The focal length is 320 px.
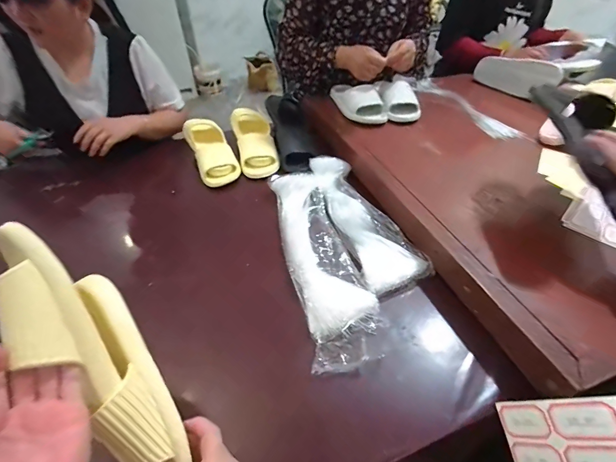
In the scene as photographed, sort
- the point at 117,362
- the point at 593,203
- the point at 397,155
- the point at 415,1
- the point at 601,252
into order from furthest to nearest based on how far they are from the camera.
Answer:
the point at 415,1 → the point at 397,155 → the point at 593,203 → the point at 601,252 → the point at 117,362

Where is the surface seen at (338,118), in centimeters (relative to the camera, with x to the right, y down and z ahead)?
(9.6, -35.4, 101.3)

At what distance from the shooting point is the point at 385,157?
81.7cm

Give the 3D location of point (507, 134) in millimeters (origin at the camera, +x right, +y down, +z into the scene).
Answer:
(548, -266, 885)

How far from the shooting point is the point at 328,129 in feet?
3.250

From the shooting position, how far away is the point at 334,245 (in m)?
0.645

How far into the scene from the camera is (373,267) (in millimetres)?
615

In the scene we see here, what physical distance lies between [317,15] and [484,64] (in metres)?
0.603

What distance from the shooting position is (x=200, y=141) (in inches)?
35.86

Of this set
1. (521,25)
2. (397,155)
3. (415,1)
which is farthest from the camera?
(521,25)

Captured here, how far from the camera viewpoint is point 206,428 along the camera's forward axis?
35.4cm

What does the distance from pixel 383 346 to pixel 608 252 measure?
43.1cm

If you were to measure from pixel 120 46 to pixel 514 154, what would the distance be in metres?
1.094

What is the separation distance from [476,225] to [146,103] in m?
0.969

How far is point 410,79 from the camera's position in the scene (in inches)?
45.18

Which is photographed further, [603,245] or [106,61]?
[106,61]

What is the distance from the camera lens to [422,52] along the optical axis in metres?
1.075

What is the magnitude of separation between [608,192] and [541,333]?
236 mm

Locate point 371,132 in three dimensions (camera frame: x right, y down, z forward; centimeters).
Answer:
(17.7, -27.3, 89.1)

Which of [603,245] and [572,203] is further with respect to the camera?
[572,203]

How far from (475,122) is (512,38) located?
57.0 cm

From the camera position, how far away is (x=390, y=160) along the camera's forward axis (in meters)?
0.809
